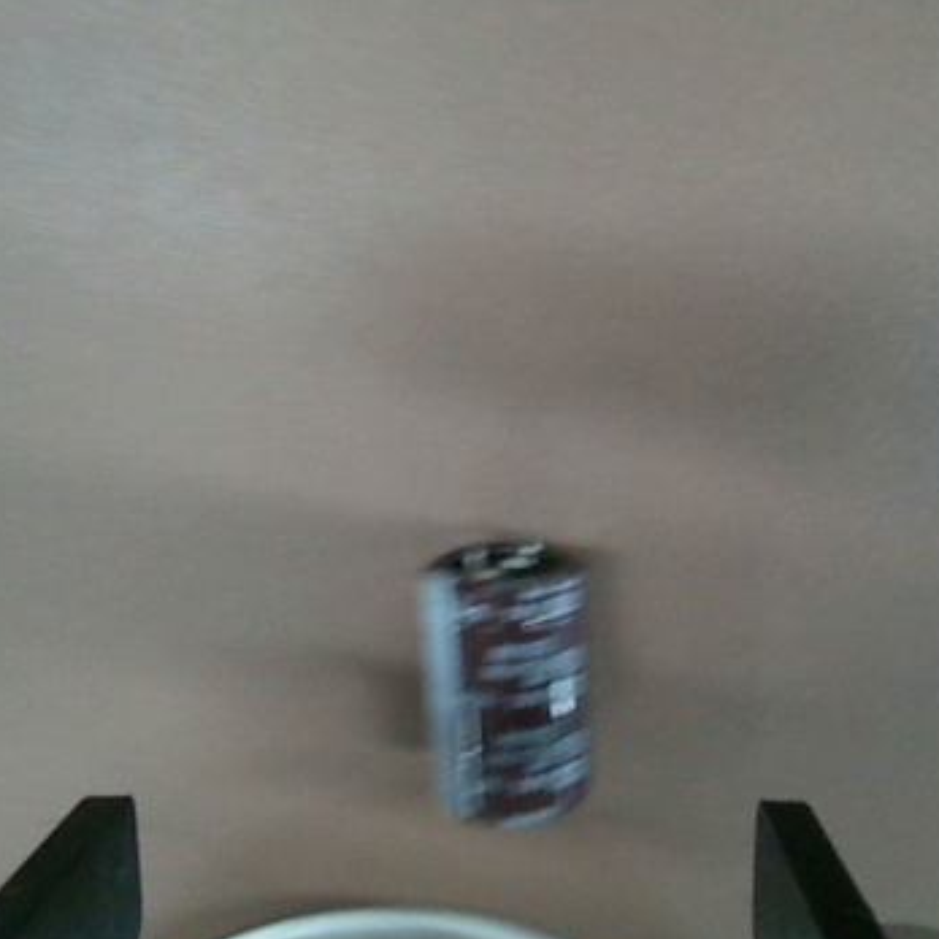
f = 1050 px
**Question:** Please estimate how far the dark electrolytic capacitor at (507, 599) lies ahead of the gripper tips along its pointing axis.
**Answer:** Approximately 0.023 m.

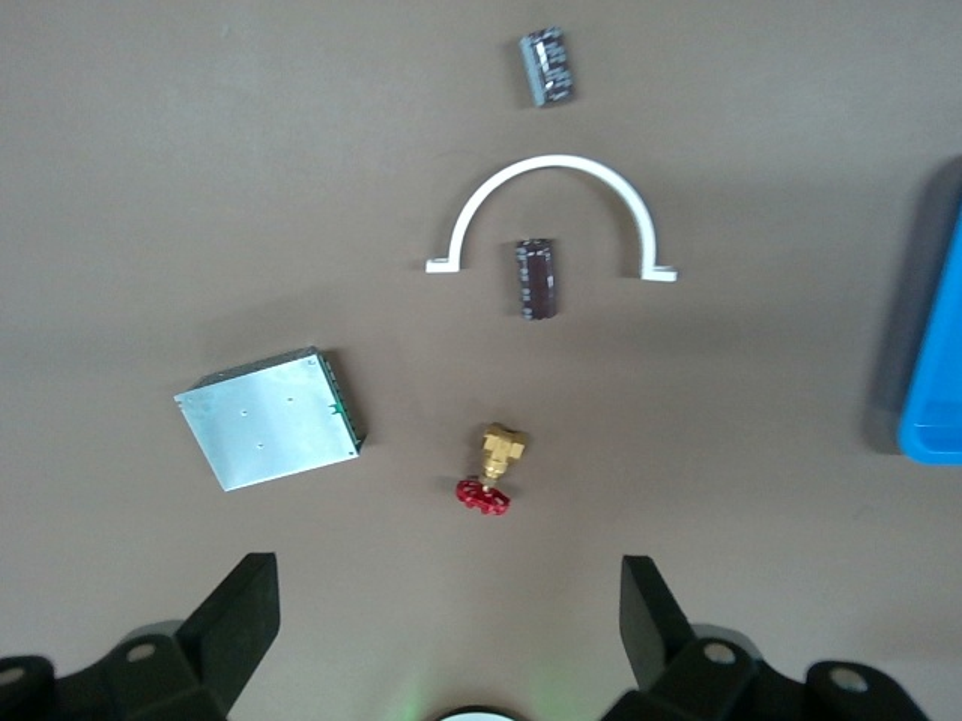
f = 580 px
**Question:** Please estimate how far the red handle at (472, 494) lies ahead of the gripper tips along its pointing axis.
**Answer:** Approximately 0.352 m.

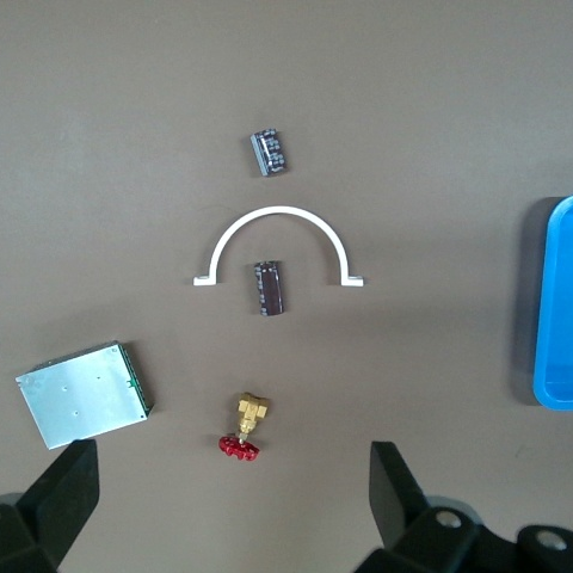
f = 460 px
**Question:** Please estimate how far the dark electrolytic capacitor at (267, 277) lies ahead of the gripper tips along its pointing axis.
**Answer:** Approximately 0.378 m.

